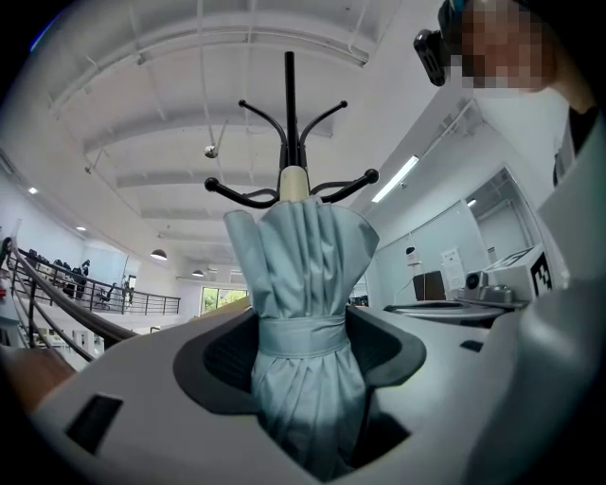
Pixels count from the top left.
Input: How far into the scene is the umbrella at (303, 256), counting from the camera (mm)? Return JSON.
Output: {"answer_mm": 75}
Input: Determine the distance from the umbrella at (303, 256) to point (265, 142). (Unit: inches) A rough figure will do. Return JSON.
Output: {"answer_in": 107}
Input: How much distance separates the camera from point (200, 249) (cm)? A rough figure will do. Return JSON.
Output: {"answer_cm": 486}
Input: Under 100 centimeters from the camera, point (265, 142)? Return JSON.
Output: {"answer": false}
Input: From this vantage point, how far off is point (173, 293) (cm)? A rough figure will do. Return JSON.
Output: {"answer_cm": 452}
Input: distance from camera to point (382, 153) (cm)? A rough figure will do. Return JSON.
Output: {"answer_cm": 102}
